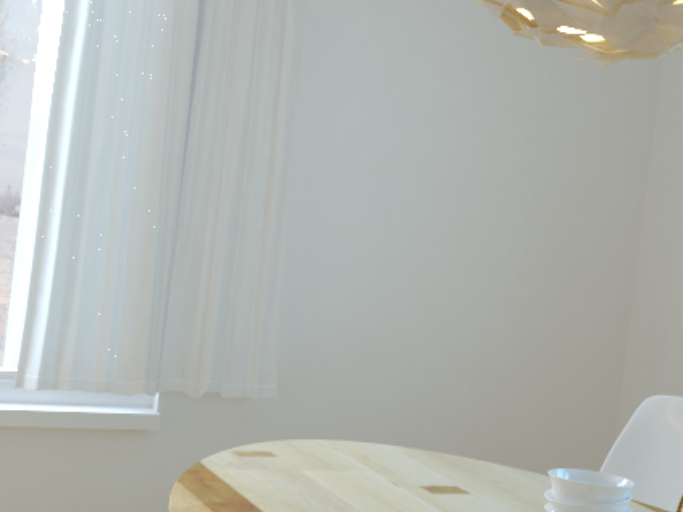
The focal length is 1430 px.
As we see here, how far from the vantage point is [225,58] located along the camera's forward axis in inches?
171

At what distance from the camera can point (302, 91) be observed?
4538 millimetres

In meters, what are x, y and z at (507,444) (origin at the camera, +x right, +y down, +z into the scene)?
(0.58, 0.66, 4.96)

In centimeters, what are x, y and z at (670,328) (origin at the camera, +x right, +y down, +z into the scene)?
(114, 25, 488)

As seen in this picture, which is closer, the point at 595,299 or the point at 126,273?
the point at 126,273

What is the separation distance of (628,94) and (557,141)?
1.10 feet

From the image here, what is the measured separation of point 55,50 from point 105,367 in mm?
955

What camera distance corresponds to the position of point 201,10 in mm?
4343

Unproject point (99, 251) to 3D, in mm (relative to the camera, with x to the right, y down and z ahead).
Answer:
(-704, -15, 4243)

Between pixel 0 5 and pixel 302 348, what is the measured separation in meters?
1.40

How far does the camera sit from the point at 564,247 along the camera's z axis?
4.97 m

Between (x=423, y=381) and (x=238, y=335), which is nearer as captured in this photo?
(x=238, y=335)

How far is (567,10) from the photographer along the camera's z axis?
7.06 feet

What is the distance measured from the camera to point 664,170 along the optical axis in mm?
4983

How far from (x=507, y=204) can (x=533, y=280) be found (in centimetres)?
29

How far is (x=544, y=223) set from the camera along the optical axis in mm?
4928

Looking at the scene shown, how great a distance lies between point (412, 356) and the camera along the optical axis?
4787mm

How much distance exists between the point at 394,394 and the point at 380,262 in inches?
17.7

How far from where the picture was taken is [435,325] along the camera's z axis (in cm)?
480

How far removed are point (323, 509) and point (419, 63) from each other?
2.29 m
